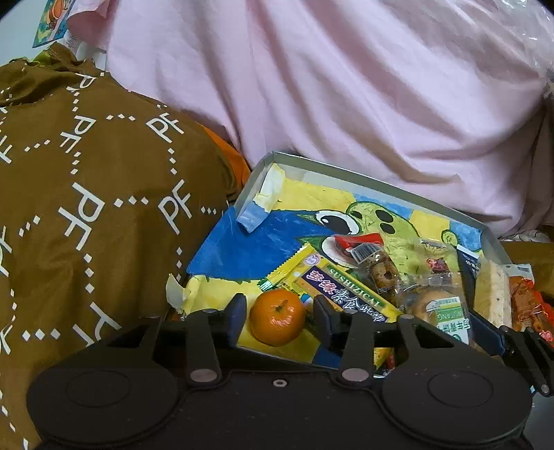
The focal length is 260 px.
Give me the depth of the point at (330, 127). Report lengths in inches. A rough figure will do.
approx. 12 inches
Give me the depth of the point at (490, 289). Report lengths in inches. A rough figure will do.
approx. 7 inches
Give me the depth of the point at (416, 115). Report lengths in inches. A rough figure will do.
approx. 11 inches
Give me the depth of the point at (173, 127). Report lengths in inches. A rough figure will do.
approx. 7 inches
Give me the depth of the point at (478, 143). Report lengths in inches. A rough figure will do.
approx. 11 inches
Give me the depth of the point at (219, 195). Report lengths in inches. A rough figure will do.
approx. 9 inches
